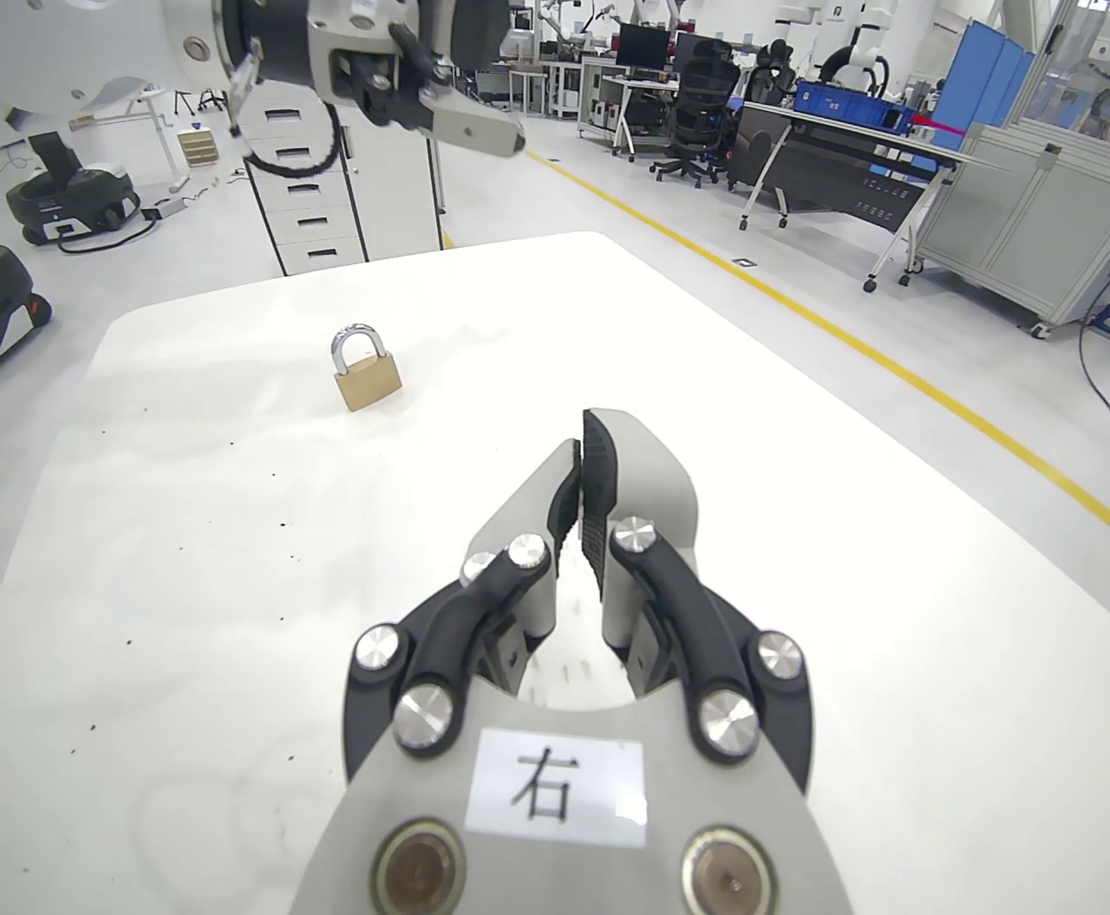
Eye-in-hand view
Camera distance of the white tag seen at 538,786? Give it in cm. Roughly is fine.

5 cm, roughly.

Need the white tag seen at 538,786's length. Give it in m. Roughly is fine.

I'd put the white tag seen at 538,786 at 0.02 m.

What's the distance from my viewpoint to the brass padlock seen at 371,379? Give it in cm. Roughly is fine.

Roughly 32 cm from the viewpoint.

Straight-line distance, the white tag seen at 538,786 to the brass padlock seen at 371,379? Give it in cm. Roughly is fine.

Estimated: 32 cm.

